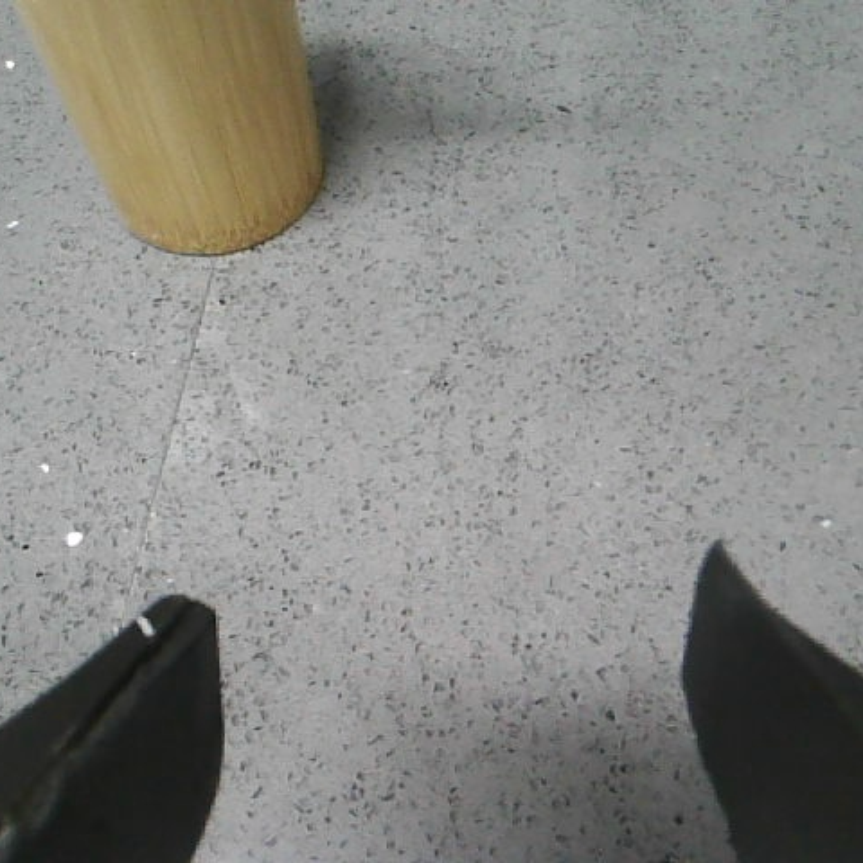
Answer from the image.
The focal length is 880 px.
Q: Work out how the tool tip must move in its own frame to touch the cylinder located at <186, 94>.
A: left by 3.0 in, up by 2.6 in, forward by 7.0 in
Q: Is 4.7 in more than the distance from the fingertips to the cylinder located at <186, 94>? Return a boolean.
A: false
